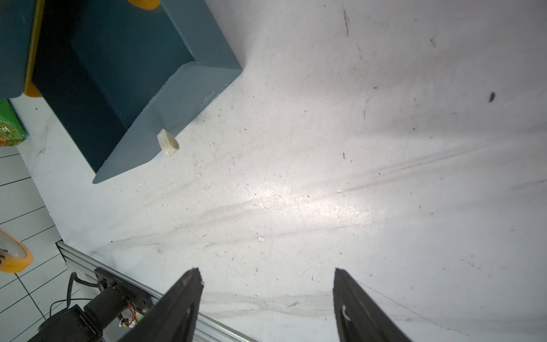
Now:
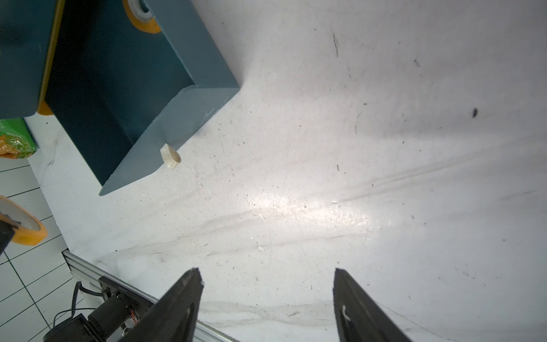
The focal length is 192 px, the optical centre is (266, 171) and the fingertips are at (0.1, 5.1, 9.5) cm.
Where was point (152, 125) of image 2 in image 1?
[148, 107]
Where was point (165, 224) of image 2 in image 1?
[162, 214]
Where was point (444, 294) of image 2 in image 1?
[447, 285]
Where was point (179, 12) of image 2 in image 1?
out of view
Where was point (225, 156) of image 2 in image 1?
[225, 143]
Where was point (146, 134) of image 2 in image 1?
[141, 117]
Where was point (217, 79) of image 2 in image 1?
[218, 57]
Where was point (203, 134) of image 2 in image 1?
[202, 120]
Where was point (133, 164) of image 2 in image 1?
[128, 150]
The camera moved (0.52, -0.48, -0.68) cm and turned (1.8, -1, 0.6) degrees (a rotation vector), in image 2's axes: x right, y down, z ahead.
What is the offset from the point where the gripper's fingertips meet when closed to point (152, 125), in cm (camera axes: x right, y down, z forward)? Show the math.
Match in image 1: (148, 107)
Lens distortion: small, but non-square pixels can throw off triangulation
Depth ≈ 13.5 cm
Right of the camera ≈ -8.0 cm
Down from the camera ≈ -3.0 cm
Offset = (right, down, depth) − fingertips = (-8.0, -3.0, 13.5) − (0.1, 5.1, 9.5) = (-8.1, -8.1, 4.0) cm
Would the fingertips close on that exact spot? no
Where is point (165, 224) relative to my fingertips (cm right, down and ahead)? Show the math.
Match in image 1: (162, 214)
Lens distortion: small
Corrected for the turn = (162, 214) rotated by (-1.8, 1, -0.6) degrees = (166, 221)
Parallax in y = 221 − 224 = -3 px, too small to triangulate
Depth ≈ 29.5 cm
Right of the camera ≈ -15.5 cm
Down from the camera ≈ 7.6 cm
Offset = (right, down, depth) − fingertips = (-15.5, 7.6, 29.5) − (0.1, 5.1, 9.5) = (-15.6, 2.5, 20.0) cm
Would the fingertips close on that exact spot? no
